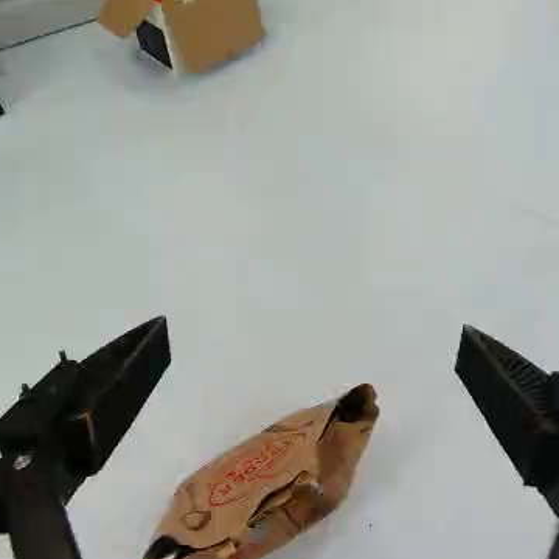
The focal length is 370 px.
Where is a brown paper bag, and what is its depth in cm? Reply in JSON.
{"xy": [278, 482], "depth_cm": 52.7}
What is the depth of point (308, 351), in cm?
97.7
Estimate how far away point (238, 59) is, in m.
1.771
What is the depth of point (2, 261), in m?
1.076
